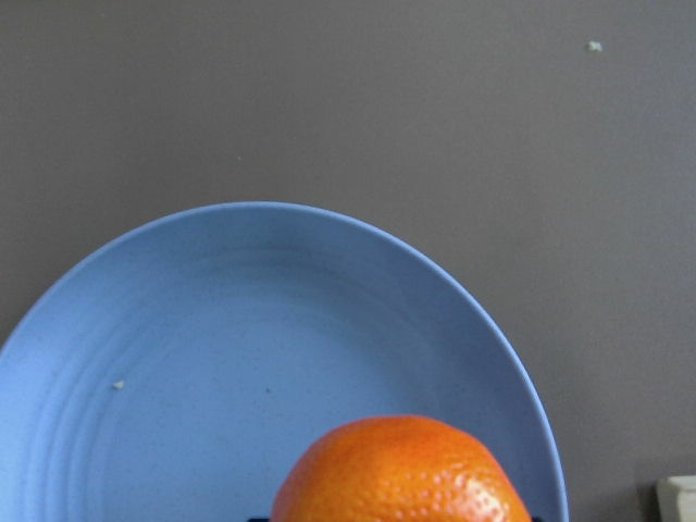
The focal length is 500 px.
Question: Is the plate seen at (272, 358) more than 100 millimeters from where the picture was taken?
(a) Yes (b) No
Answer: a

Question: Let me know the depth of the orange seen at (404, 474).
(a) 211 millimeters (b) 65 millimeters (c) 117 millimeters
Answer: c

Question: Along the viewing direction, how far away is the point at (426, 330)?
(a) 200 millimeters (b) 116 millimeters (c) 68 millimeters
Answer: a

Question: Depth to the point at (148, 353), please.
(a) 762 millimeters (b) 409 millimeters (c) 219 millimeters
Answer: c

